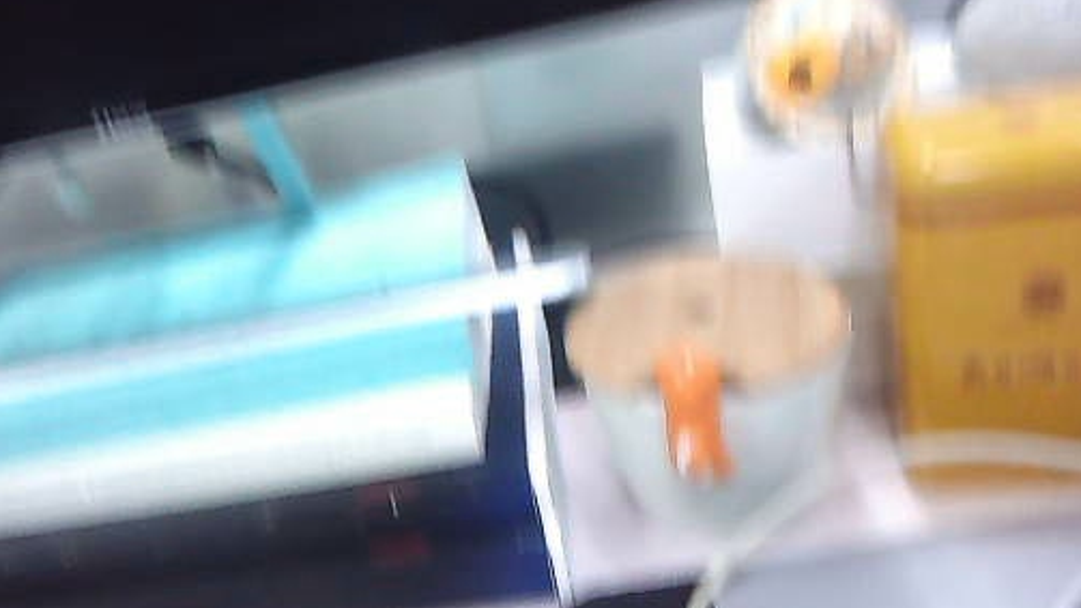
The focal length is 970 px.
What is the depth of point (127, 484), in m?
0.398
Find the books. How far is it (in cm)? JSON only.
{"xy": [181, 407], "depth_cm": 39.4}
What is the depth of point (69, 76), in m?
0.405
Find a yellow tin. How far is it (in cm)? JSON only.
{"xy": [1009, 269], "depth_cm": 33.2}
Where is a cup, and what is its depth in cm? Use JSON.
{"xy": [705, 387], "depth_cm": 32.8}
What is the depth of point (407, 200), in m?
0.514
